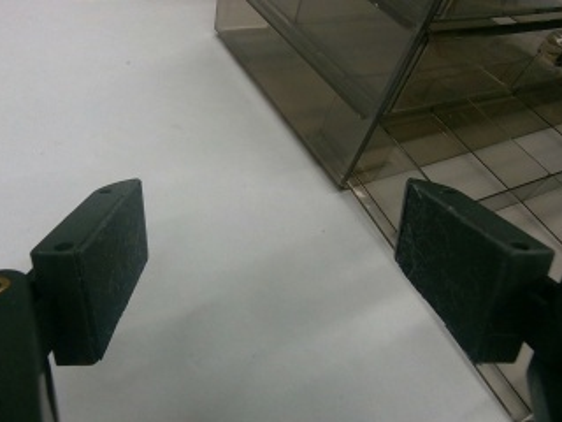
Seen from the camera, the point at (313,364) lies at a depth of 11.8 cm.
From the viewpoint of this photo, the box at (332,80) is 15.0 cm away.
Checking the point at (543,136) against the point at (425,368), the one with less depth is the point at (425,368).
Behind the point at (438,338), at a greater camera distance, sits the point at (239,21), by 6.6 cm.
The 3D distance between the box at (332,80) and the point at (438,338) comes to 10.2 cm.
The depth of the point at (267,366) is 11.4 cm.
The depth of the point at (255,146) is 17.5 cm.
